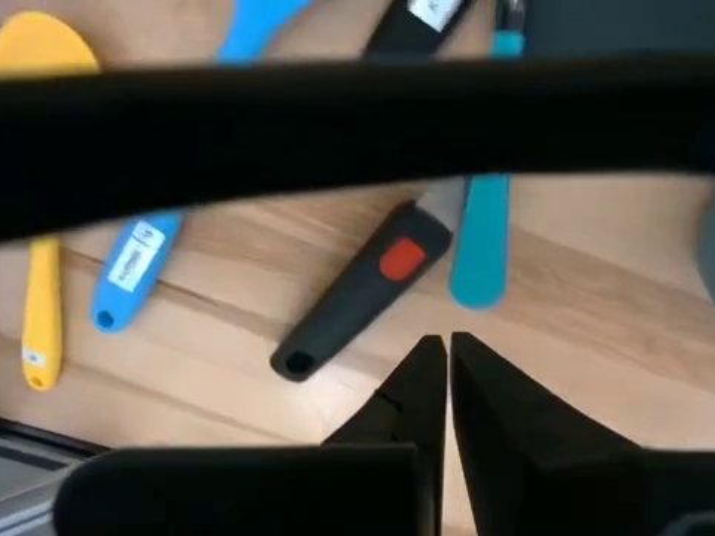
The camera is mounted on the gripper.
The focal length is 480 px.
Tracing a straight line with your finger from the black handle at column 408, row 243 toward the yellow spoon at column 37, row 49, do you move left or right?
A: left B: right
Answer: A: left
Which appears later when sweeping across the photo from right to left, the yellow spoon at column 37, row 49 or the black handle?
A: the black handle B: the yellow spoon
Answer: B: the yellow spoon
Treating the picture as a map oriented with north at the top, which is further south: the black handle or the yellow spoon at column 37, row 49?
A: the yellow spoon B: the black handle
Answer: B: the black handle
